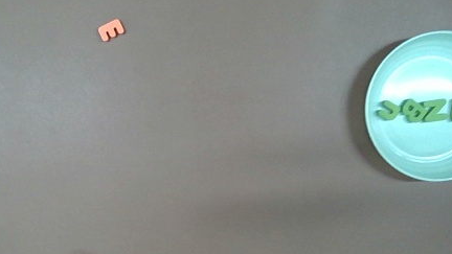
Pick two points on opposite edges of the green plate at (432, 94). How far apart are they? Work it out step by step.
Real size ≈ 19.6 cm
Opposite edges: (432, 32), (432, 180)
Size in the image = 180 - 32 = 148 px
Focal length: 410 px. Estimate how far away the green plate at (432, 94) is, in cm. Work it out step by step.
Depth = focal length · real size / size in the image = 410 · 19.6 / 148 = 54.3 cm
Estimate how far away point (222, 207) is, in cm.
56.9
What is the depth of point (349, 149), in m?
0.562
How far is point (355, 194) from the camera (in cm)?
56.7
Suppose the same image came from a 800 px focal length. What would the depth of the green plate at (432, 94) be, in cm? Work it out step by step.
Depth = focal length · real size / size in the image = 800 · 19.6 / 148 = 105.9 cm
